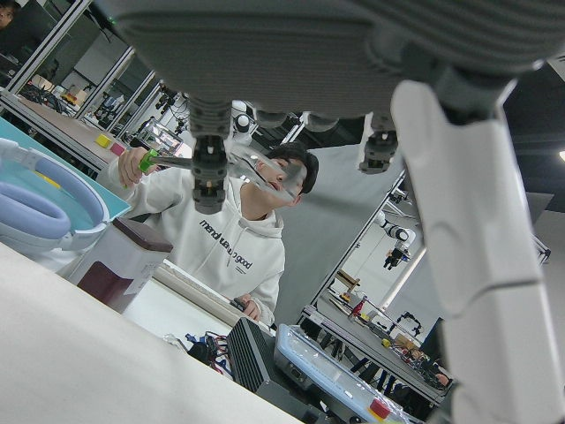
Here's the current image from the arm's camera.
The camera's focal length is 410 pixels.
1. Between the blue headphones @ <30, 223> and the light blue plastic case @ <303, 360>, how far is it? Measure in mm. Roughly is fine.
424 millimetres.
